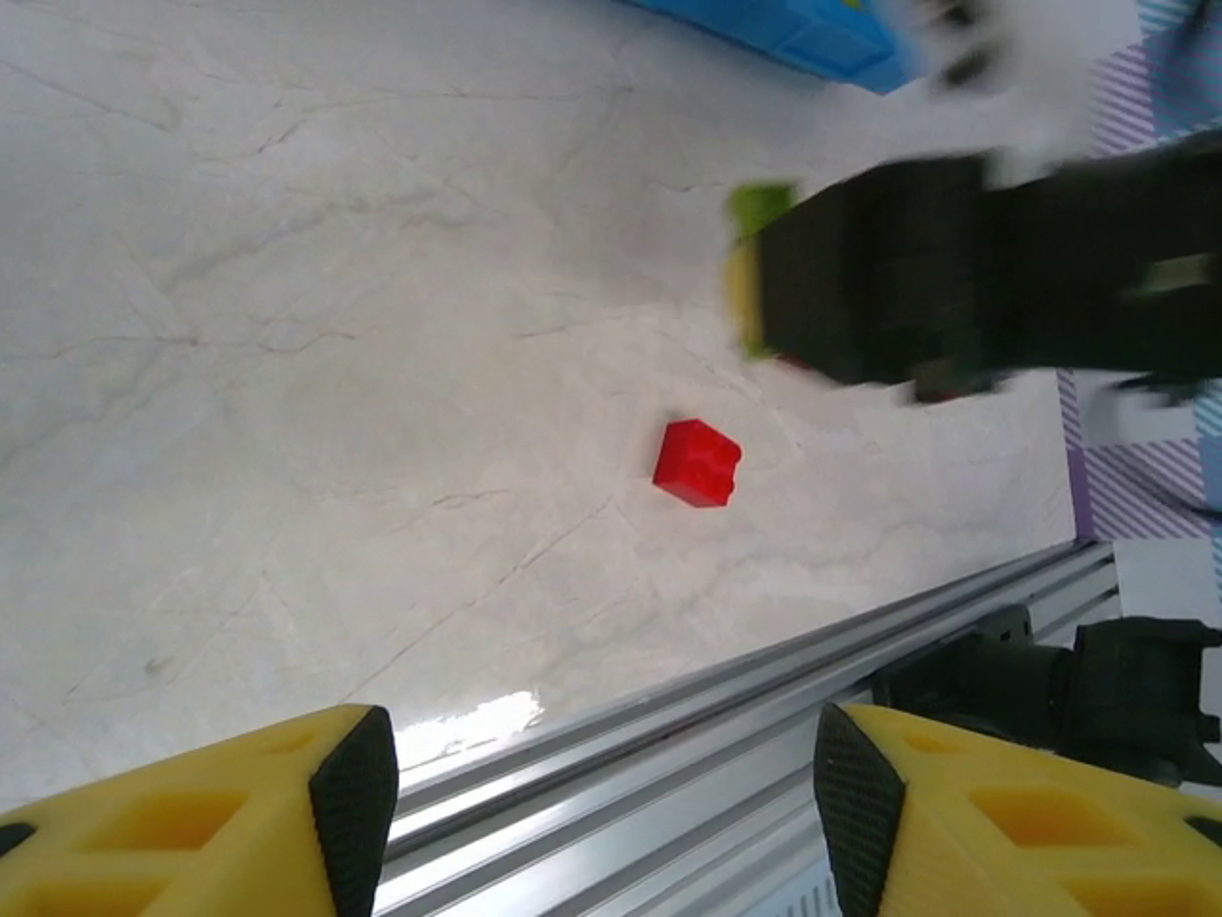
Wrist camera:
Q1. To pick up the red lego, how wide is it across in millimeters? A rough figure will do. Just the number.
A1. 35

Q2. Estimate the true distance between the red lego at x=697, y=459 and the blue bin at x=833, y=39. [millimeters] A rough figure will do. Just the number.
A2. 239

